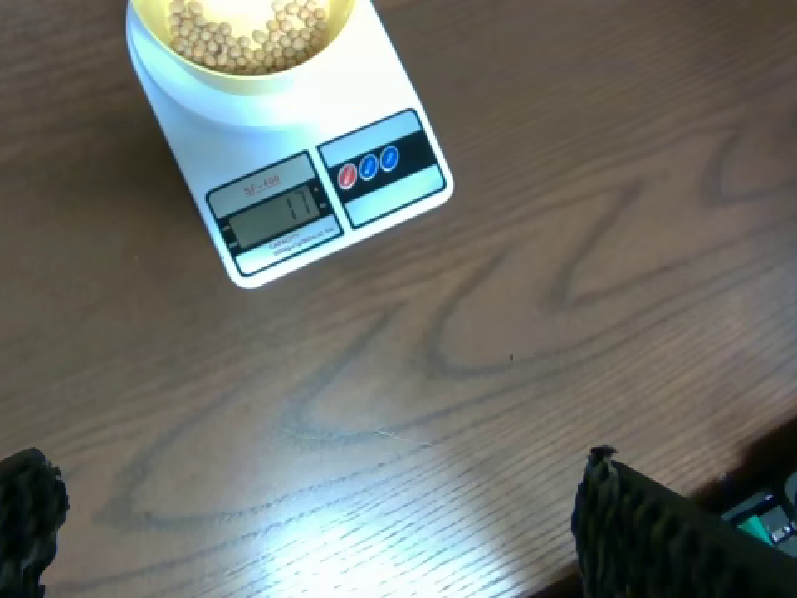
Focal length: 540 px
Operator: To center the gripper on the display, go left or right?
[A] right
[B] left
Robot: B
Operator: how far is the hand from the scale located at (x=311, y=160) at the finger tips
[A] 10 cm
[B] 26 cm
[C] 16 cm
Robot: B
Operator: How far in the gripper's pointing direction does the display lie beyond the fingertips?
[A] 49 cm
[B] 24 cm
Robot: B
